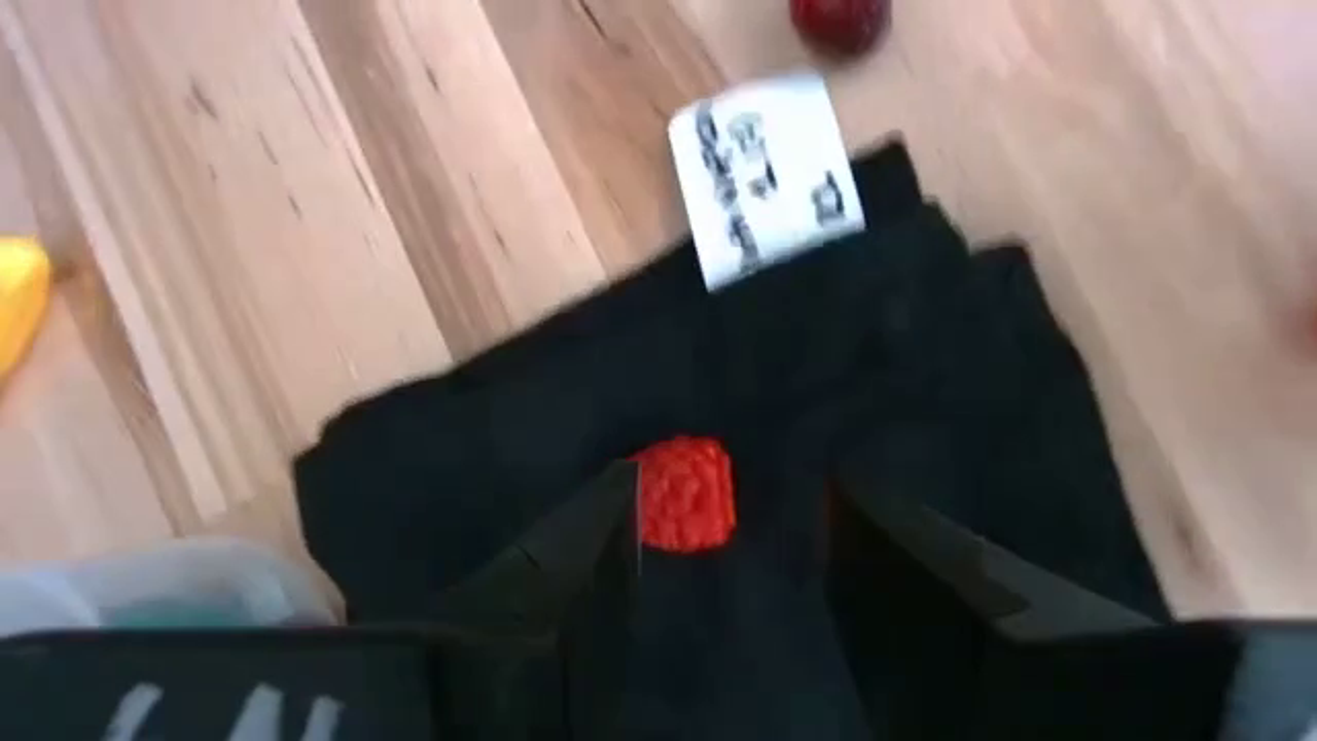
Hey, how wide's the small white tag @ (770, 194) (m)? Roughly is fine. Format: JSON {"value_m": 0.03}
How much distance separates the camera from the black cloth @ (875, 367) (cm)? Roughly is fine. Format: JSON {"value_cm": 13}
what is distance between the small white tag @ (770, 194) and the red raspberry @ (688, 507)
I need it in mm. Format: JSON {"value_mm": 67}
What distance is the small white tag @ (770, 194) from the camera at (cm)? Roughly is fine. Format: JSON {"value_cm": 14}
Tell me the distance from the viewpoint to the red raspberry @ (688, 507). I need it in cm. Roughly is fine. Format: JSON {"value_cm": 13}
